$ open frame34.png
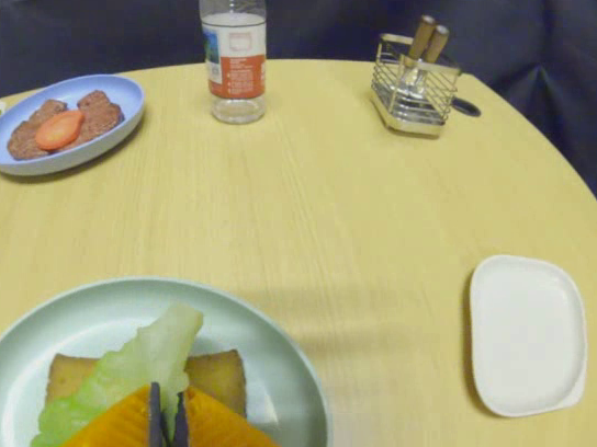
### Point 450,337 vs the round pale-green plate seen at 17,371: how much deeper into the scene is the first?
Depth difference is 8.2 cm.

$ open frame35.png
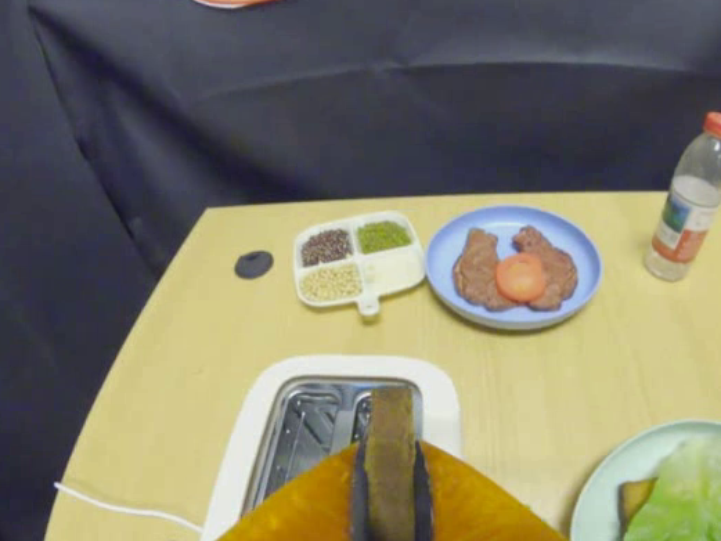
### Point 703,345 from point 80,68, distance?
I get 102.1 cm.

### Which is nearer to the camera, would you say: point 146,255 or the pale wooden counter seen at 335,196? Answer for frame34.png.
Point 146,255, by the look of it.

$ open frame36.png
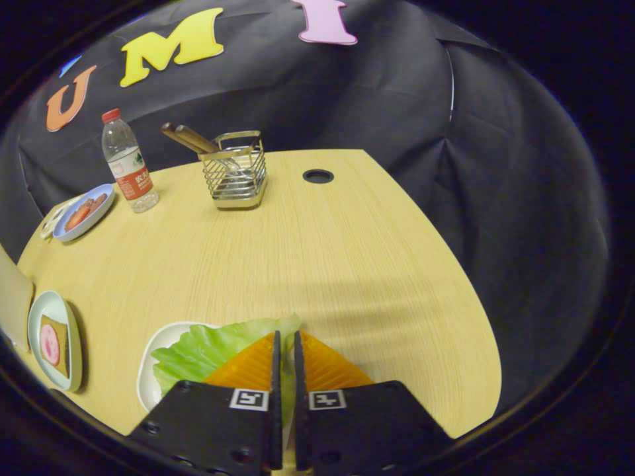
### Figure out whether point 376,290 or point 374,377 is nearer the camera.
Point 374,377 is nearer.

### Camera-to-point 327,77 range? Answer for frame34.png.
51.0 cm or so.

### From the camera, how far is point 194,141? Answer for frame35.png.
Somewhere near 70.6 cm.

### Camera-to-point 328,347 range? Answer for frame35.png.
That's 45.5 cm.

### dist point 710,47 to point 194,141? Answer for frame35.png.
Roughly 93.1 cm in a straight line.

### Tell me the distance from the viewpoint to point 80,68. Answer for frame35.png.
It's 58.2 cm away.

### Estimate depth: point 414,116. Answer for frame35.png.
67.5 cm or so.

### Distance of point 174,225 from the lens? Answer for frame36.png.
Point 174,225 sits about 27.5 cm away.

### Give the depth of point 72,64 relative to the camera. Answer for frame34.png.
Depth: 50.3 cm.

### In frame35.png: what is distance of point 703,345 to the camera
It's 37.4 cm away.

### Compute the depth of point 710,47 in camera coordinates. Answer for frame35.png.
Maybe 48.5 cm.

